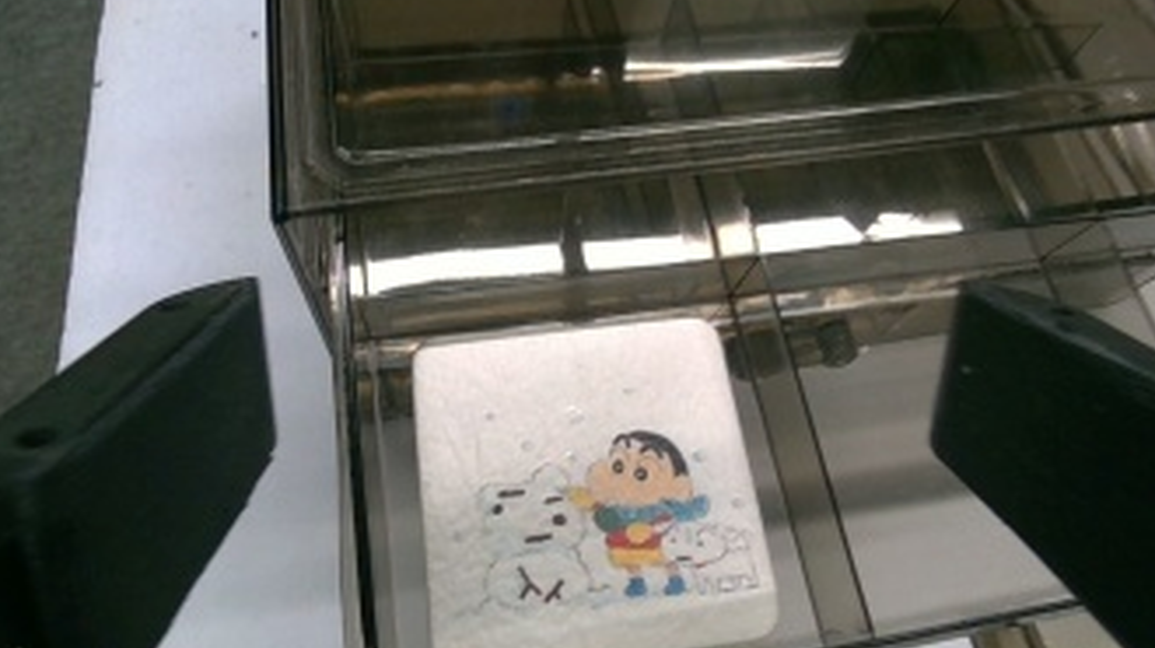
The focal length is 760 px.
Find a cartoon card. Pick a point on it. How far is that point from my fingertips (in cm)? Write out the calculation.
Where the fingertips would meet: pixel (621, 322), depth ≈ 11.2 cm
Cartoon card: pixel (596, 551), depth ≈ 12.5 cm
Forward = object depth - fingertip depth = 12.5 - 11.2 = 1.3 cm
Right of the fingertips ≈ -0.3 cm
Down from the fingertips ≈ 3.8 cm
Total distance = sqrt(forward^2 + right^2 + down^2) = sqrt(1.3^2 + (-0.3)^2 + 3.8^2) = 4.0 cm
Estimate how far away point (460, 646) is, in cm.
11.9
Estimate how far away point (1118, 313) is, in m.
0.141
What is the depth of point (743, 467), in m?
0.134
